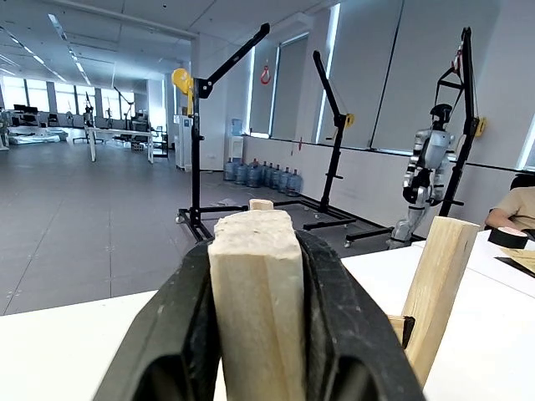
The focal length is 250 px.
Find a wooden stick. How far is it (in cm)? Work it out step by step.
Pixel: (255, 250)
Edge pixels: (216, 311), (302, 302)
Size in pixels = √((302 − 216)² + (311 − 302)²) = 86 px
Actual size ≈ 2.2 cm
Distance = focal length × actual size / size in pixels = 250 × 2.2 / 86 = 6.4 cm
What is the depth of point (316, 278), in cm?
6.5
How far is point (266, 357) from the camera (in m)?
0.067
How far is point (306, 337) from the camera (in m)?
0.066
